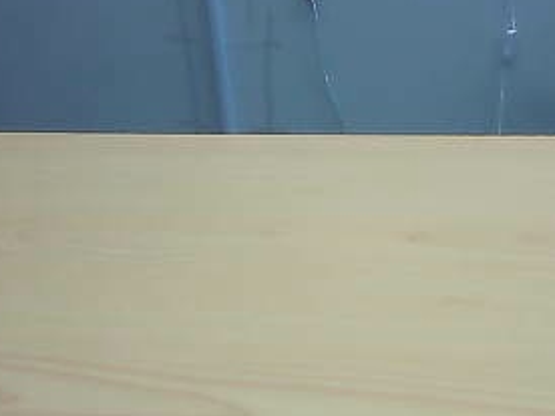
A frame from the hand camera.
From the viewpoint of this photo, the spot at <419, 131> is 203 cm away.
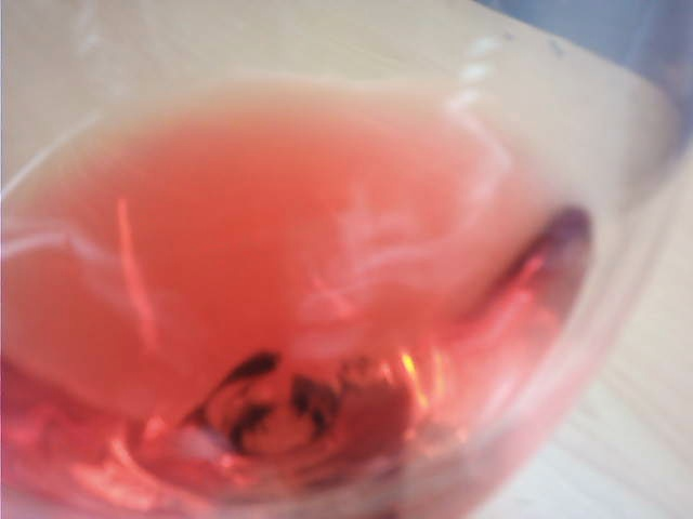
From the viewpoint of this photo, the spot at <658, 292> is 33 cm away.
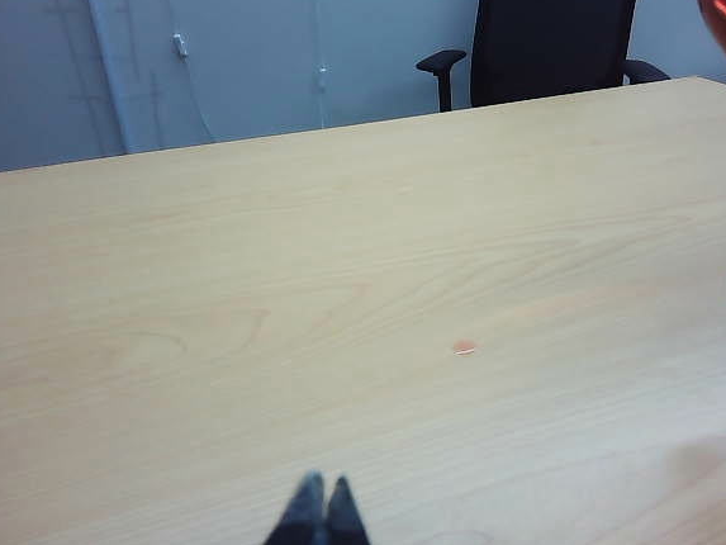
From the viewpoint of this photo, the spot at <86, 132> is 180 cm away.
